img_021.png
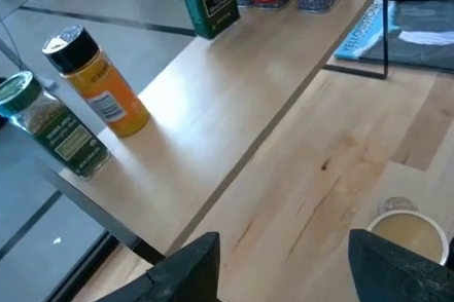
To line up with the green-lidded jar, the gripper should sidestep left.
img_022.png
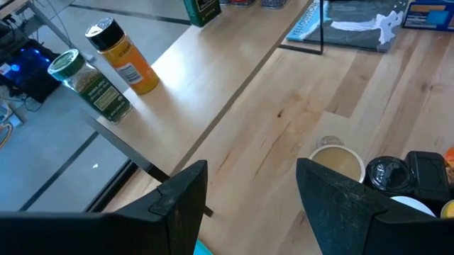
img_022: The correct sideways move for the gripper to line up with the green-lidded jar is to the left.
